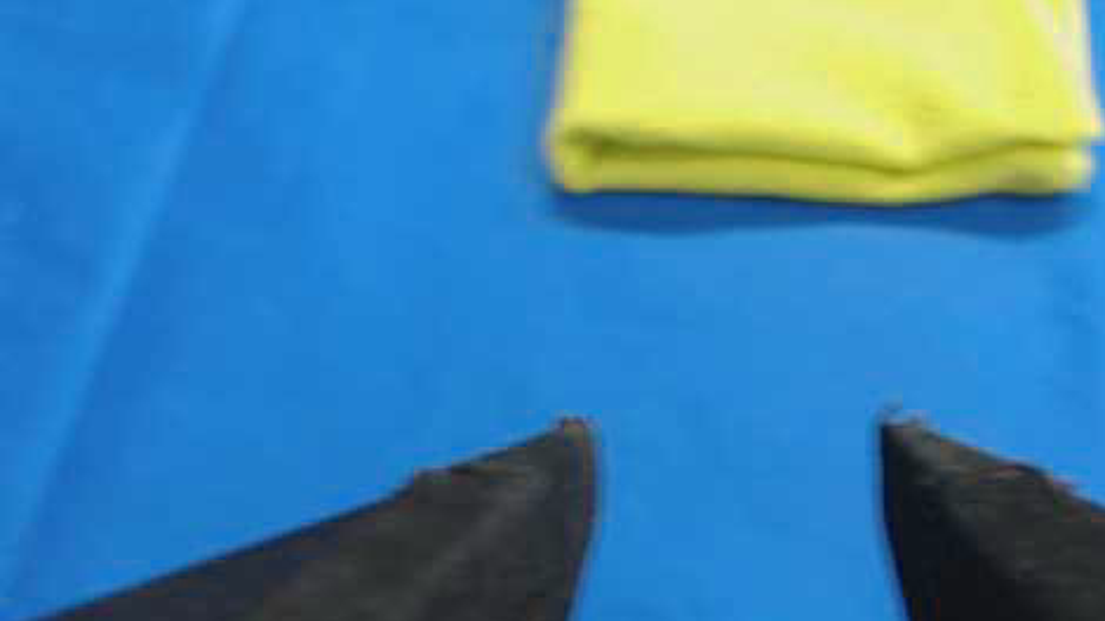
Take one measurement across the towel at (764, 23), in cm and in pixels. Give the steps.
Actual span: about 14.7 cm
Endpoints: (570, 23), (1085, 23)
Span in pixels = 1085 - 570 = 515 px
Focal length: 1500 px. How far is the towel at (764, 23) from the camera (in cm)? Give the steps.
Distance = focal length * actual span / span in pixels = 1500 * 14.7 / 515 = 42.8 cm
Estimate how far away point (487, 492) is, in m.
0.129
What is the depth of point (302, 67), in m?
0.450
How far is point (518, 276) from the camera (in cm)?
39.8
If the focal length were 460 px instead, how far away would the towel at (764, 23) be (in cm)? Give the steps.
Distance = focal length * actual span / span in pixels = 460 * 14.7 / 515 = 13.1 cm
